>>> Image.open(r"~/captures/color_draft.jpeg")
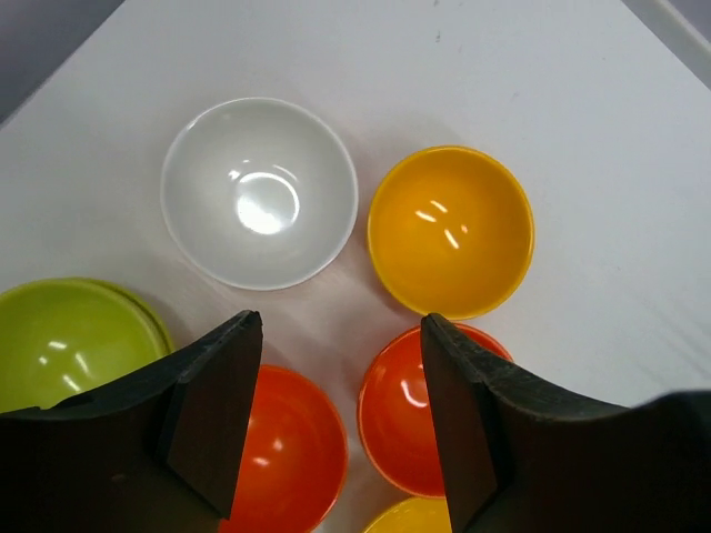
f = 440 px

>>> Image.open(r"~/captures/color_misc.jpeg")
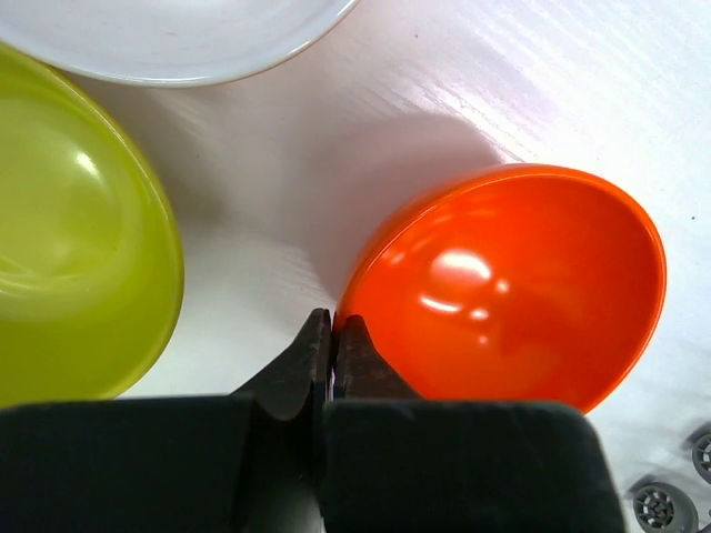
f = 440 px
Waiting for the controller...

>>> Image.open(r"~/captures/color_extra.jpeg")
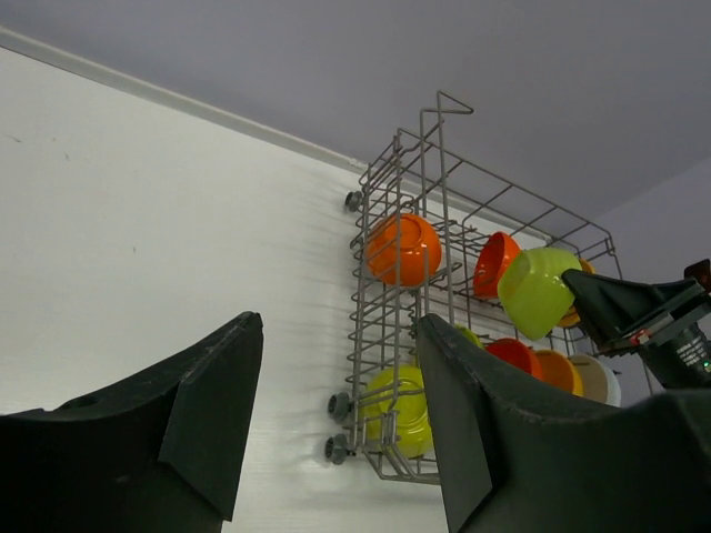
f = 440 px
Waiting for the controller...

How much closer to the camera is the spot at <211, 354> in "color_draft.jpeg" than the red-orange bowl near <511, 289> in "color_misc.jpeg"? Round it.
7 cm.
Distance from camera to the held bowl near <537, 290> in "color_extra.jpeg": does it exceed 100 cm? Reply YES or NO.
NO.
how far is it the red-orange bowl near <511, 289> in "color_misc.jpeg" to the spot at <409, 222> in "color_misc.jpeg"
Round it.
About 8 cm.
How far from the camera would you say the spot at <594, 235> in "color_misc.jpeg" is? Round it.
About 15 cm.
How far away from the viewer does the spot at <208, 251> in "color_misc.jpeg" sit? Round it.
About 17 cm.
